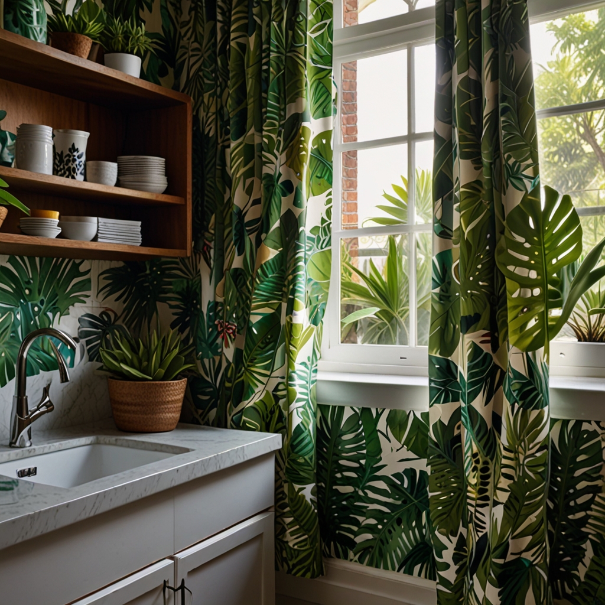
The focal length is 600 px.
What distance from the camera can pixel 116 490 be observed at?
1.31 metres

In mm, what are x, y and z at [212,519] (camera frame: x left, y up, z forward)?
(240, -578, 1609)

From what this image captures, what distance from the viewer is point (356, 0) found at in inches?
85.2

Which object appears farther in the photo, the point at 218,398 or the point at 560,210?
the point at 218,398

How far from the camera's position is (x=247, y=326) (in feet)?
6.70

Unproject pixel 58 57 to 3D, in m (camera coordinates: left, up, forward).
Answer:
(0.66, 0.66, 1.63)

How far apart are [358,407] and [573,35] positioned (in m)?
1.31

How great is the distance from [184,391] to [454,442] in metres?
0.89

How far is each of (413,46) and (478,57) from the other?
0.41 m

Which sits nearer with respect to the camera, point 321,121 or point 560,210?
point 560,210

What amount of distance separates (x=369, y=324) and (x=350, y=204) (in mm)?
444

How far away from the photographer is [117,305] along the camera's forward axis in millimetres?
2201

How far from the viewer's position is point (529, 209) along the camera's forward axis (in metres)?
1.57

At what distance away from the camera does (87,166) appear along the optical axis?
5.97ft

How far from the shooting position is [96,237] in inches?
70.2

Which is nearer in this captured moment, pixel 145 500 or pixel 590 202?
pixel 145 500

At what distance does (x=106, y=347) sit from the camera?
2150 mm

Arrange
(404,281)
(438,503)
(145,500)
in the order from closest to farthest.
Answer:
1. (145,500)
2. (438,503)
3. (404,281)

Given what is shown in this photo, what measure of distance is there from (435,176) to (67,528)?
1.32 meters

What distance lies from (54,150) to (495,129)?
126 cm

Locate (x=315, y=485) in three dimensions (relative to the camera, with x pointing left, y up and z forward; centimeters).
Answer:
(-4, -60, 197)

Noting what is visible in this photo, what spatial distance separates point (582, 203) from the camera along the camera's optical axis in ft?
5.87

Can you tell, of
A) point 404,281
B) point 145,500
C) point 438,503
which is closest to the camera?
point 145,500
